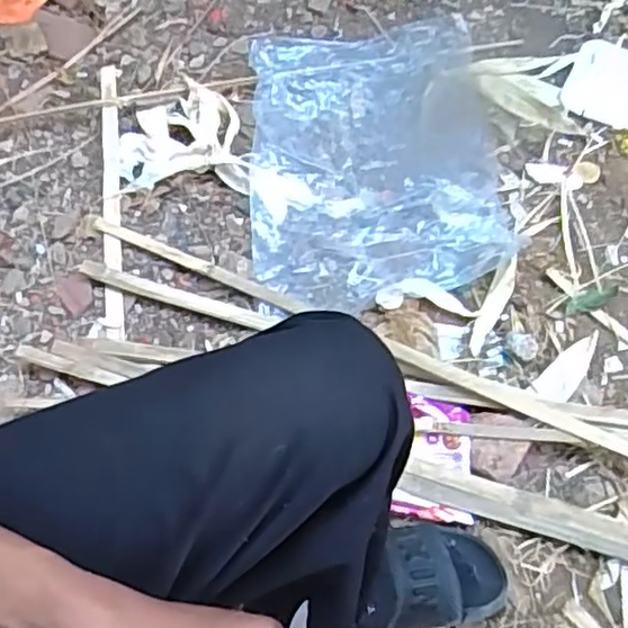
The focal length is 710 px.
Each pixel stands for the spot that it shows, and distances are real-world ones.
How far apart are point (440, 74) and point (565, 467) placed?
660 millimetres

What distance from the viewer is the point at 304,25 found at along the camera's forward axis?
123.6 centimetres

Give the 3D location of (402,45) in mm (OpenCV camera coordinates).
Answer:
(144, -437, 1175)

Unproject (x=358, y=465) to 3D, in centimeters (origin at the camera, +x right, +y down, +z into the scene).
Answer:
(2.3, 8.0, 37.2)

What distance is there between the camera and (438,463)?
83.3 centimetres

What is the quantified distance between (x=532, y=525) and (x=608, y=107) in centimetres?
67.1

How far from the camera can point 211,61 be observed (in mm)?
1209

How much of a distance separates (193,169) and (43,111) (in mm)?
279

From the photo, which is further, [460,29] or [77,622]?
[460,29]

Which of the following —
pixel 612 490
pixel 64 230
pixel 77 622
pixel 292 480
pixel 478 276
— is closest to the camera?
pixel 77 622

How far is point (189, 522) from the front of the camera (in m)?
0.35

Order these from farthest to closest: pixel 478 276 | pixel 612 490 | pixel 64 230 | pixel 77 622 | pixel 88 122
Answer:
1. pixel 88 122
2. pixel 64 230
3. pixel 478 276
4. pixel 612 490
5. pixel 77 622

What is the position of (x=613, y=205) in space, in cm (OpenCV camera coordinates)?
(42.9, -15.5, 103.0)

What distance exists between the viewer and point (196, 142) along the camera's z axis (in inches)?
42.17

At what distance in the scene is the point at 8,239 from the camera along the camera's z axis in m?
1.03

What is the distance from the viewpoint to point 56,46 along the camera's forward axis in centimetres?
122.3

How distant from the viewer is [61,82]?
118.6cm

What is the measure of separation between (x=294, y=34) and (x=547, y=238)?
0.55 meters

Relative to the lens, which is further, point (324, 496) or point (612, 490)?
point (612, 490)

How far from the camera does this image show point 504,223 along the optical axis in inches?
39.31

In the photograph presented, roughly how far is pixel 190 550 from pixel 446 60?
3.341ft

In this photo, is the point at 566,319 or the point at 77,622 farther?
the point at 566,319

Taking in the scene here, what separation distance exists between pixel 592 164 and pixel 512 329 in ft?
1.03
